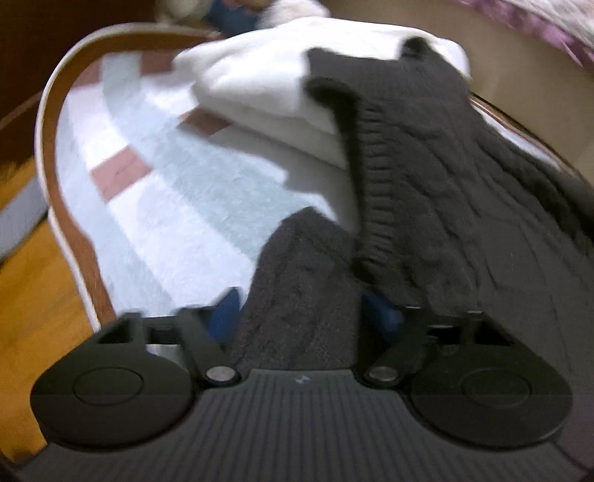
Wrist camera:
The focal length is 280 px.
The image puts the surface at x=79, y=175 at a depth of 21 centimeters.
The estimated depth of the surface at x=489, y=62 from the camera is 31 centimeters.
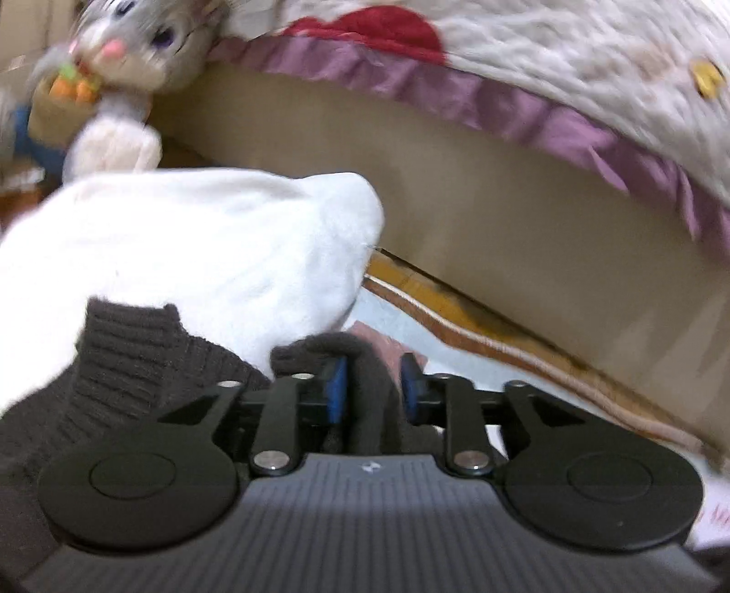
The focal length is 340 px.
The image puts the surface at x=118, y=247 at a depth of 17 centimeters.
The estimated depth of the surface at x=390, y=271 from the camera is 36 centimeters.
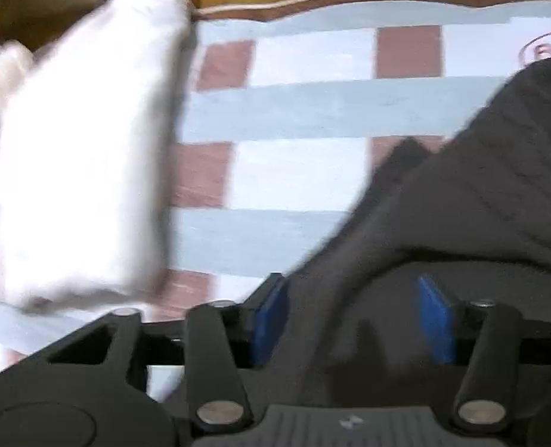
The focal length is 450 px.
The image puts the surface at x=542, y=22 at a depth of 36 centimeters.
The estimated depth of the surface at x=337, y=133 from the camera is 41 centimeters.
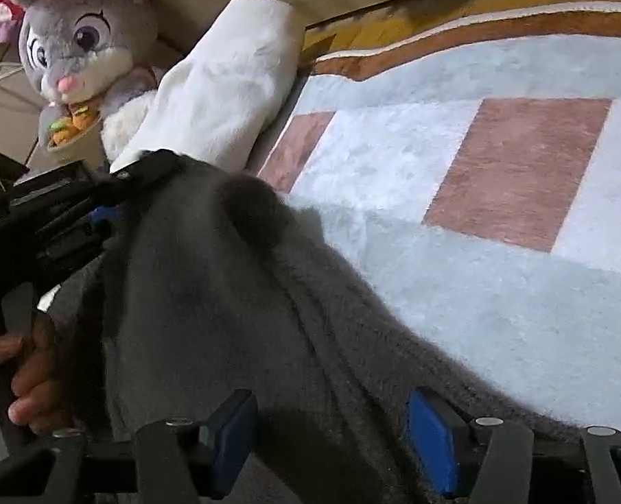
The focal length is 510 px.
The image puts the surface at x=460, y=214 at a depth of 20 centimeters.
The estimated depth of the surface at x=615, y=144 from the camera is 15 centimeters.
